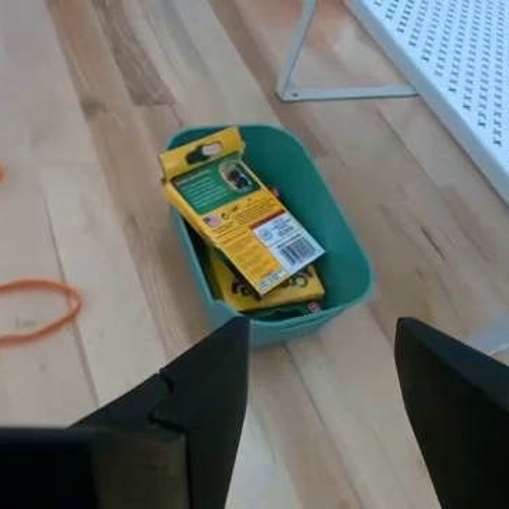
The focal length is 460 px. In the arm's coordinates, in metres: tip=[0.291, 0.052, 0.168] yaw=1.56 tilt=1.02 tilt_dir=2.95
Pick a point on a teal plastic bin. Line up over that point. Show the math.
Teal plastic bin: pixel (344, 255)
Where the gripper would land: (208, 486)
Error right in the picture ≈ 0.074 m
Error up in the picture ≈ 0.141 m
Picture right, in the arm's axes = (cos(yaw), sin(yaw)) = (cos(1.56), sin(1.56)) = (0.011, 1.000)
Picture up, in the arm's axes = (-sin(yaw), cos(yaw)) = (-1.000, 0.011)
Move = error right × picture right + error up × picture up = 0.074 × (0.011, 1.000) + 0.141 × (-1.000, 0.011) = (-0.140, 0.076) m
Goal = tip + move = (0.291, 0.052) + (-0.140, 0.076) = (0.151, 0.128) m
Length of the move = √((-0.140)² + 0.076²) = 0.159 m
Lined up to begin with (within 0.02 m)? 0.159 ≥ 0.02, so no
